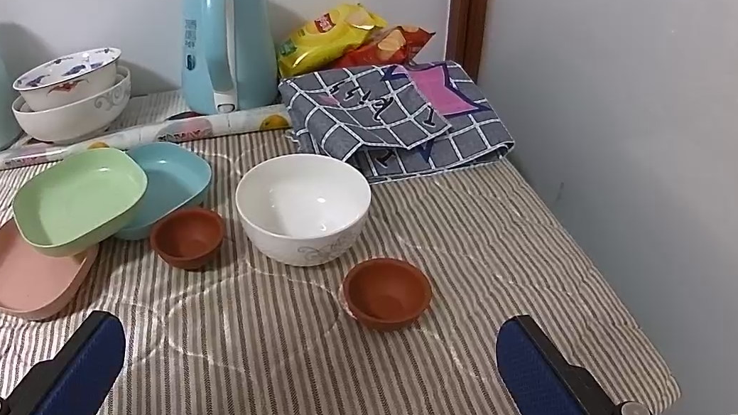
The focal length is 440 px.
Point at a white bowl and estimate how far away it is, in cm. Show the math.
Position in the image: (302, 207)
Opposite edges: (234, 194), (366, 223)
Apparent size = √((366 - 234)² + (223 - 194)²) = 135 px
Real size ≈ 12.3 cm
Distance from the camera = focal length × real size / apparent size = 440 × 12.3 / 135 = 40.1 cm
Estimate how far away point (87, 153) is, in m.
0.454
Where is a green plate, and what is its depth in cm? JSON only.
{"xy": [81, 200], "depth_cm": 42.7}
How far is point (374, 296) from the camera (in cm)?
36.0
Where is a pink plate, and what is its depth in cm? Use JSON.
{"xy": [29, 278], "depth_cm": 37.5}
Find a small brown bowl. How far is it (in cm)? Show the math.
Position in the image: (187, 238)
Opposite edges: (162, 258), (219, 215)
Apparent size = √((219 - 162)² + (258 - 215)²) = 71 px
Real size ≈ 6.9 cm
Distance from the camera = focal length × real size / apparent size = 440 × 6.9 / 71 = 42.8 cm
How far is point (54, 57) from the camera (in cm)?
64.3
